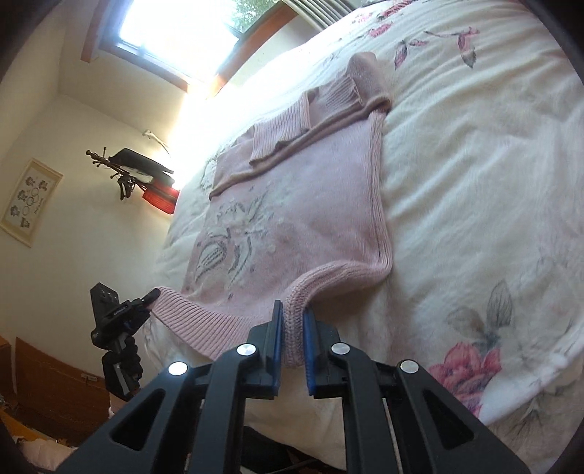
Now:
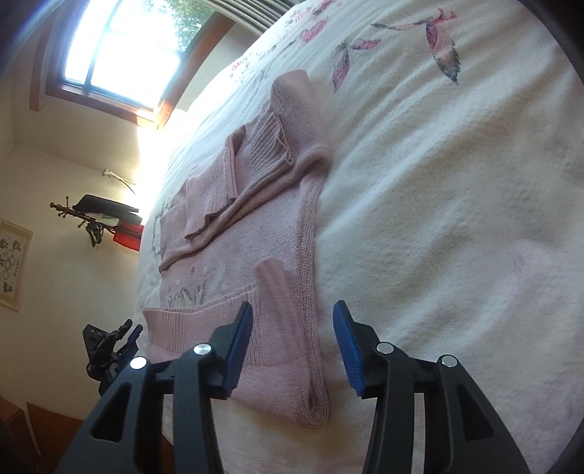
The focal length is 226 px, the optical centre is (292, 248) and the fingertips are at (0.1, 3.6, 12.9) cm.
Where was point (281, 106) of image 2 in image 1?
[357, 71]
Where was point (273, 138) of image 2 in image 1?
[348, 90]
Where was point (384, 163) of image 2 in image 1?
[426, 101]
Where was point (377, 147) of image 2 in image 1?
[423, 94]
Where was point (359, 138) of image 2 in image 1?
[411, 92]
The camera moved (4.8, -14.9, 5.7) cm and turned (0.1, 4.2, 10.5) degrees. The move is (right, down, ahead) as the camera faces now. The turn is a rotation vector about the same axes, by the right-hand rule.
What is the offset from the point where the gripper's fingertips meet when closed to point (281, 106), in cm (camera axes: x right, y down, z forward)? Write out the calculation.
In image 1: (357, 71)
Lens distortion: too large to triangulate
Depth ≈ 25.5 cm
Right of the camera ≈ -1.4 cm
Down from the camera ≈ -18.8 cm
Offset = (right, down, depth) - fingertips = (-1.4, -18.8, 25.5) - (0.1, 3.6, 12.9) = (-1.5, -22.4, 12.6) cm
If I closed now, would that point be between the fingertips? no
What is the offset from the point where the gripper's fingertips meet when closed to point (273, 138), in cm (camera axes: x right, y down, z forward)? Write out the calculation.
In image 1: (348, 90)
Lens distortion: too large to triangulate
Depth ≈ 27.4 cm
Right of the camera ≈ -2.6 cm
Down from the camera ≈ -14.7 cm
Offset = (right, down, depth) - fingertips = (-2.6, -14.7, 27.4) - (0.1, 3.6, 12.9) = (-2.7, -18.3, 14.5) cm
If I closed now, would that point be between the fingertips? no
